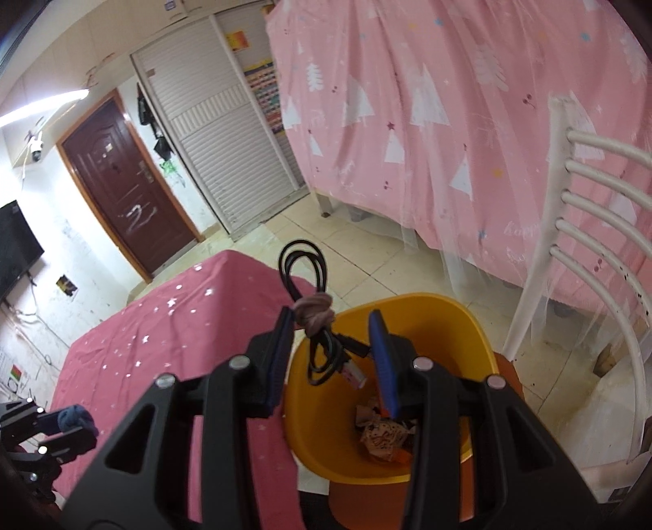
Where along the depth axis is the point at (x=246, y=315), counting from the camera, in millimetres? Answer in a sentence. The image puts the point at (x=246, y=315) at a depth of 263 millimeters.
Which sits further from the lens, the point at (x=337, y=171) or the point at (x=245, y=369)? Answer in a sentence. Between the point at (x=245, y=369) and the point at (x=337, y=171), the one lying at greater depth is the point at (x=337, y=171).
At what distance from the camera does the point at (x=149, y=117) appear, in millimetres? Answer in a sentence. The range from the camera to the point at (x=149, y=117) is 1378 millimeters.
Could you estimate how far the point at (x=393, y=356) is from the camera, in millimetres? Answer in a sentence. The point at (x=393, y=356) sits 85 millimeters from the camera.
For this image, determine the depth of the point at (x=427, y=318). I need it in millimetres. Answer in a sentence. From the viewpoint of this photo, the point at (x=427, y=318) is 305 millimeters away.
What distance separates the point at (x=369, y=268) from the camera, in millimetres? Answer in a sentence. Seen from the camera, the point at (x=369, y=268) lies at a depth of 1318 millimeters.
